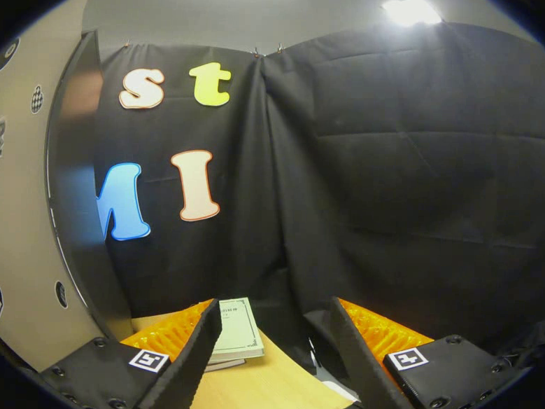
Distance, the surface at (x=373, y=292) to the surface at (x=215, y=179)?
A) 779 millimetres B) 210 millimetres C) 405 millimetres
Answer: A)
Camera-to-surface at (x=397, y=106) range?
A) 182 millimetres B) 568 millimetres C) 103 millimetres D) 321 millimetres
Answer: B)
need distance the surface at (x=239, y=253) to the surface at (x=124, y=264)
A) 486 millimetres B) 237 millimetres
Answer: A)
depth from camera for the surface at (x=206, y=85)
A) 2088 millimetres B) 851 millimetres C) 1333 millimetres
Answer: B)
